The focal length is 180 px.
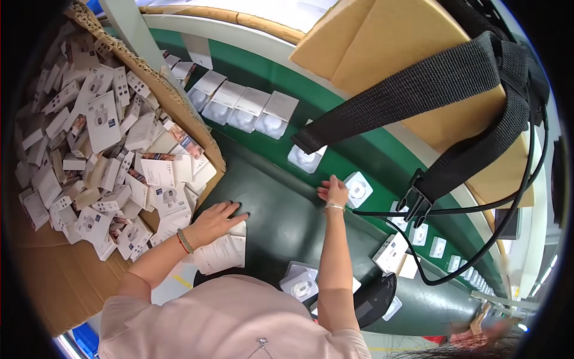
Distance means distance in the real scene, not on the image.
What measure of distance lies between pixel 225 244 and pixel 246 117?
37.9 cm

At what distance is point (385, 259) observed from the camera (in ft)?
1.675

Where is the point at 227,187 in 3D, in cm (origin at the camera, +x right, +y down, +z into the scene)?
(-17.3, 1.8, 52.6)

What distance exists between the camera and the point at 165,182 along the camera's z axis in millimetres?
406

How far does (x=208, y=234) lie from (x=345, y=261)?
304 mm

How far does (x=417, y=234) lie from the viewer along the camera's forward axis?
54.6cm

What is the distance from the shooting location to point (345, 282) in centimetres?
32.8

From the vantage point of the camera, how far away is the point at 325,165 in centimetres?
54.8

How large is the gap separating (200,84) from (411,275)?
1041mm

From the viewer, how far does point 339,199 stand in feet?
1.448

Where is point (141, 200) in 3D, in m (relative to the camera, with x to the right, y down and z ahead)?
(-0.419, 0.057, 0.413)

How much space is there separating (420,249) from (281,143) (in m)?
0.690

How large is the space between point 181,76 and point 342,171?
66.3 cm

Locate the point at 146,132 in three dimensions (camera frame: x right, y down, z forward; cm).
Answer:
(-35.4, -12.5, 35.9)

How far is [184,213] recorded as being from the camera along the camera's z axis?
0.409 m

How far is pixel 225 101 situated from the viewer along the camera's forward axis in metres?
0.530

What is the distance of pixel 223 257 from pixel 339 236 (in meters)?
0.297

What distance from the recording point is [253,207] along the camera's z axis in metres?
0.542
